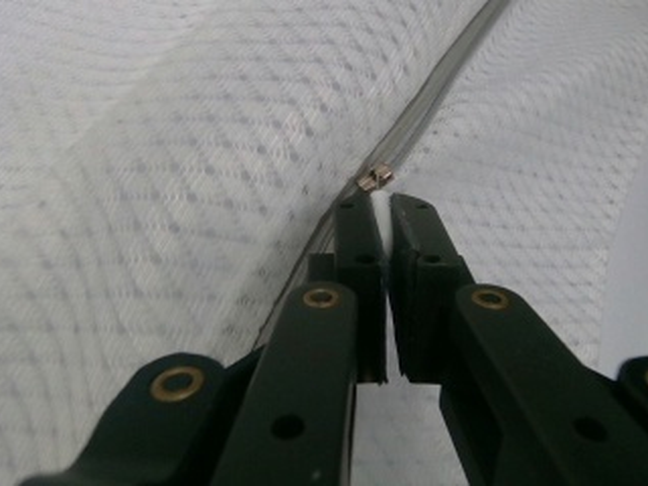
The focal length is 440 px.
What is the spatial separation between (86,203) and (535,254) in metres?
0.150

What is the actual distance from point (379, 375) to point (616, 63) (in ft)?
0.662

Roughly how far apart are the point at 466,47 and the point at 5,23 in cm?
17.0

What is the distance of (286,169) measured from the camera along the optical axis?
0.452 feet

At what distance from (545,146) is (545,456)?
0.159m

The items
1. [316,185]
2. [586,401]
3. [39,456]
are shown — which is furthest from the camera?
[316,185]

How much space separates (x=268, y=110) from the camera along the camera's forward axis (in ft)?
0.466

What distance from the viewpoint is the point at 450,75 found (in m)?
0.171

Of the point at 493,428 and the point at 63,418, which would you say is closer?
the point at 493,428

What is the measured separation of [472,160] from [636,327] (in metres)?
0.087

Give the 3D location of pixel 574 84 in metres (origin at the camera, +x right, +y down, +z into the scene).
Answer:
(0.109, -0.070, 0.185)

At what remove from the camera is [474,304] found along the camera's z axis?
7.1cm

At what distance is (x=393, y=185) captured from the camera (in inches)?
5.72

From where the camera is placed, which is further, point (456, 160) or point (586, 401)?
point (456, 160)

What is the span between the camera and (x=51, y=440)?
108mm

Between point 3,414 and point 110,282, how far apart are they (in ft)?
0.125

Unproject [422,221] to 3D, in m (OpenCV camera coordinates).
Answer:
(0.021, -0.005, 0.095)

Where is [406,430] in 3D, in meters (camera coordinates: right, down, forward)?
(0.023, 0.051, 0.119)

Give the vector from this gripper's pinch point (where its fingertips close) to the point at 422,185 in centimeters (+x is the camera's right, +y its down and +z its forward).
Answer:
(1.8, -2.2, 4.0)

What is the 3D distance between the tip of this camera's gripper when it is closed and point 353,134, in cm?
5.0

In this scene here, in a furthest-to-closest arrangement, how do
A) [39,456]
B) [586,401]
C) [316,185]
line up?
[316,185]
[39,456]
[586,401]

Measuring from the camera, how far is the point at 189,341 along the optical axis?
12.3cm

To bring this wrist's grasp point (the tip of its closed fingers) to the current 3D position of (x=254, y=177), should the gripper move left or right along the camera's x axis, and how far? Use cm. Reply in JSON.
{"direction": "left", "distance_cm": 3.8}

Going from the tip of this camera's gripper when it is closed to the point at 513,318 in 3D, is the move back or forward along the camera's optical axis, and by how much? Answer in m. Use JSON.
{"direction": "back", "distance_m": 0.044}

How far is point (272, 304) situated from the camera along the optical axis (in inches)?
4.98

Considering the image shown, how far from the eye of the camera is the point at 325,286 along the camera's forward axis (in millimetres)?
80

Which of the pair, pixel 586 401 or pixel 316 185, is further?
pixel 316 185
